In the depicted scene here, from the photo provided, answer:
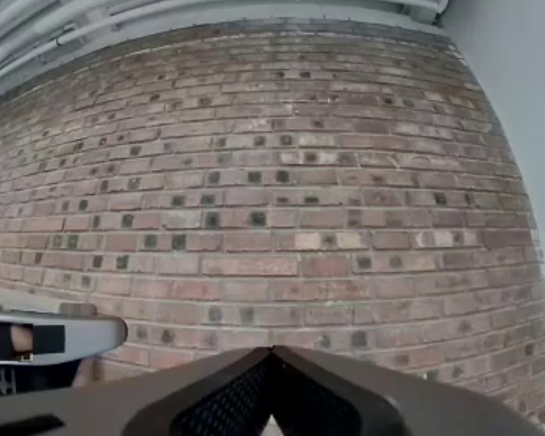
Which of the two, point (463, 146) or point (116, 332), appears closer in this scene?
point (116, 332)

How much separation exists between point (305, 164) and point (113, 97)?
792 mm

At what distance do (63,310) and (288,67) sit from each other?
0.974m

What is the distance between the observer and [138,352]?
48.0 cm

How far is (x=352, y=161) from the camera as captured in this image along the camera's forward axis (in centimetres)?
63.0

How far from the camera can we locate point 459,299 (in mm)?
496

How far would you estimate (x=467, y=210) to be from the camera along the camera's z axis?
1.886 ft

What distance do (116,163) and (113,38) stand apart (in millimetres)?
850

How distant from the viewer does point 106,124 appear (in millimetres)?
728

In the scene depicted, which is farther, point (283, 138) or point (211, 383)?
point (283, 138)

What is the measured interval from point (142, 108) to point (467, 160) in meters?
1.097

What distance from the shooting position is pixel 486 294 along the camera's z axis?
49.4cm

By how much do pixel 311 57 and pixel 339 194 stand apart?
57.3cm

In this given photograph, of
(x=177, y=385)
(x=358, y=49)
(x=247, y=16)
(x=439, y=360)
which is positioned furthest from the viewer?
(x=247, y=16)

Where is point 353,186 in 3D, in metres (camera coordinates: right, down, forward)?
(0.213, -0.084, 0.605)

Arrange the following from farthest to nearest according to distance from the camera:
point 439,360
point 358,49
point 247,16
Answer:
point 247,16 → point 358,49 → point 439,360

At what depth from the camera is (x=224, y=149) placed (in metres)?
0.658

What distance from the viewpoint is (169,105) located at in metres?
0.733

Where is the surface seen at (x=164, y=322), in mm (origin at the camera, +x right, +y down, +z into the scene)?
(-259, 248, 505)

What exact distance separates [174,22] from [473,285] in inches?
60.67

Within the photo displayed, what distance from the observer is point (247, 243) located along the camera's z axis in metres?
0.564

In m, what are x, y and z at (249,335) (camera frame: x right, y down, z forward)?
(-0.053, 0.262, 0.492)

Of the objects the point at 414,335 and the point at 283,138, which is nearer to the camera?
the point at 414,335
